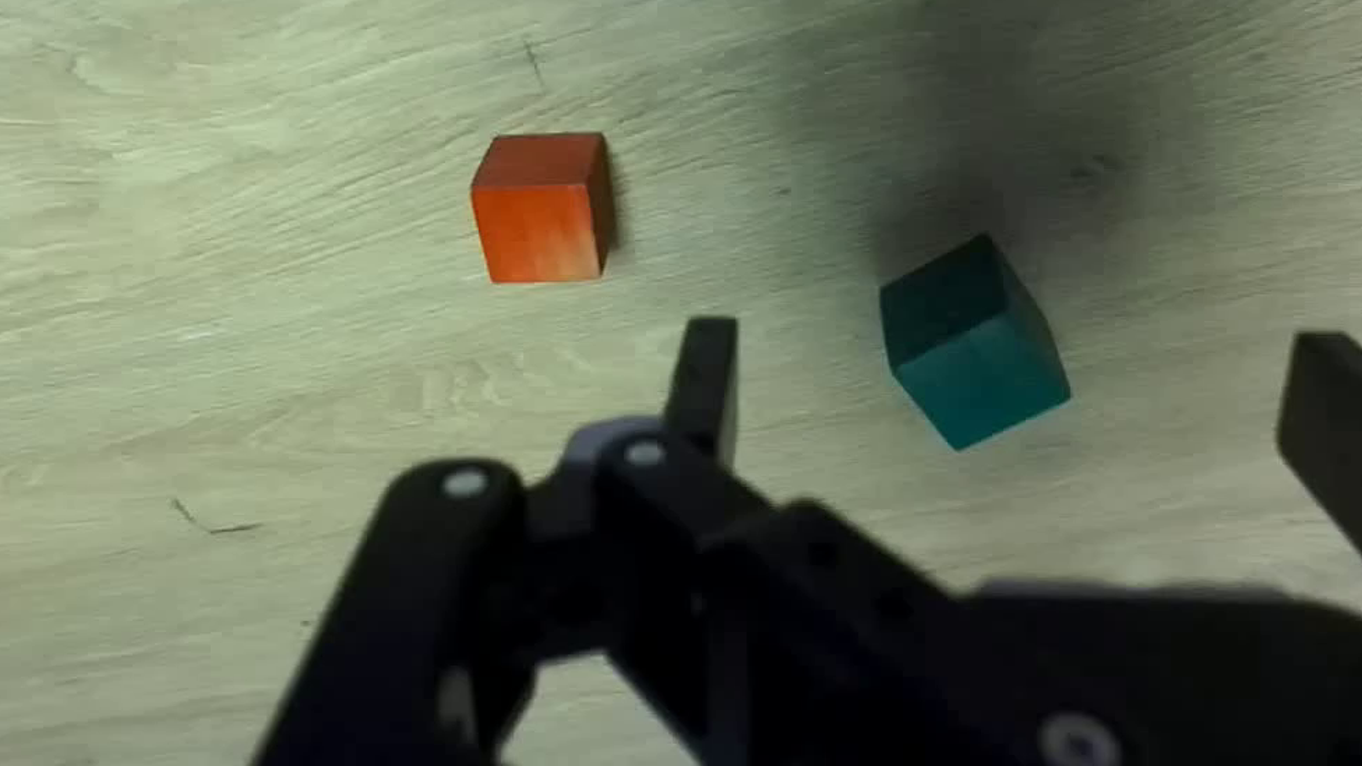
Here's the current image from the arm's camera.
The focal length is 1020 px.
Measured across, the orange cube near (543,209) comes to 1.8 in.
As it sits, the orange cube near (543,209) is 1.3 in tall.
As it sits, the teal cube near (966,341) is 2.1 in tall.
